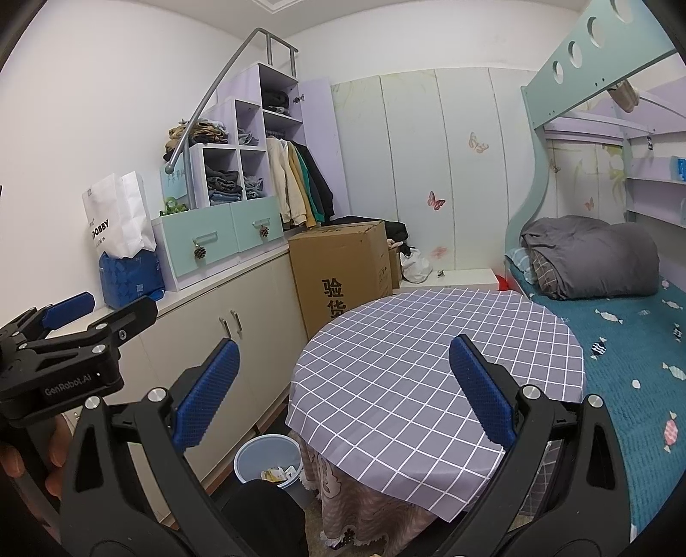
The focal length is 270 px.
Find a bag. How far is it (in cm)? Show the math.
Pixel: (418, 268)
Edges: (410, 255), (422, 281)
Span in the image = √((422 − 410)² + (281 − 255)²) = 29 px
Real span ≈ 18.9 cm
Depth = focal length × real span ÷ span in the image = 270 × 18.9 ÷ 29 = 176.0 cm
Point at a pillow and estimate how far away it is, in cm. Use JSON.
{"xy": [518, 256], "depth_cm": 143.4}
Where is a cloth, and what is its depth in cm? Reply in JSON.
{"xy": [291, 205], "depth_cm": 146.2}
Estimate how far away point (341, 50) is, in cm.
156.3
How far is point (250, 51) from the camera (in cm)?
158.1
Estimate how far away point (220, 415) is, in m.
0.857
